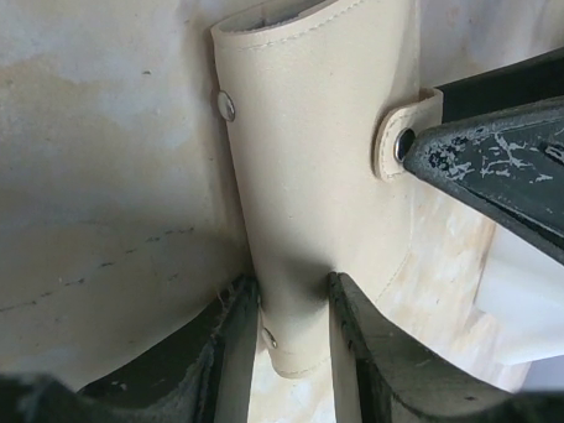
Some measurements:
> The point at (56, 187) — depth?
approx. 10.0 cm
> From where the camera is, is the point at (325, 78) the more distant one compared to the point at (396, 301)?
no
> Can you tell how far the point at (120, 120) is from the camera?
approx. 10.6 cm
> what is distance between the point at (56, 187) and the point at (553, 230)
approx. 12.9 cm
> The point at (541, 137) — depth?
approx. 13.9 cm
